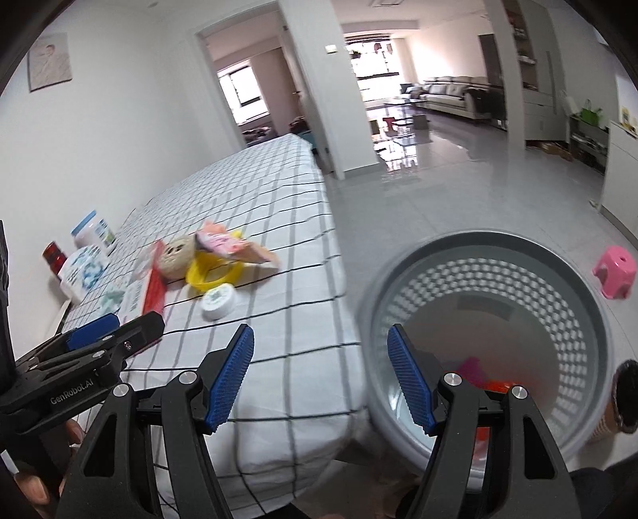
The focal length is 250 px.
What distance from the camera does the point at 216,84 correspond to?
5.213 feet

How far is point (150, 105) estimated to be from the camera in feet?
3.350

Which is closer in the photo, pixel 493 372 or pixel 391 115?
pixel 493 372

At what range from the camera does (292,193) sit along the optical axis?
38.6cm

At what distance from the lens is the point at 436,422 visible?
0.058 meters

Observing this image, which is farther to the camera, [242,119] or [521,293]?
[242,119]

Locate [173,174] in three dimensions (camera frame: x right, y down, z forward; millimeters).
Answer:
(-966, -647, 1311)

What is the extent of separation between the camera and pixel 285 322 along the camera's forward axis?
193mm

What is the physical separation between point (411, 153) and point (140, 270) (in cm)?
284.2

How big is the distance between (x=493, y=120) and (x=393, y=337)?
184.53 inches

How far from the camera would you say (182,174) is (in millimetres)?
1428

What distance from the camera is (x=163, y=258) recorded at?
10.96 inches

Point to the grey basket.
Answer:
[590, 296]

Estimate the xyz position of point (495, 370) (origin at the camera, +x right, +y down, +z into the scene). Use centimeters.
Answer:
(24.2, 13.5, 25.5)

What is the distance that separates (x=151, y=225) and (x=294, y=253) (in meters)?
0.599

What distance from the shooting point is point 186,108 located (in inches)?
59.37

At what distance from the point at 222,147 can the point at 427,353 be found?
2394 mm

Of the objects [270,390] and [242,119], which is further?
[242,119]
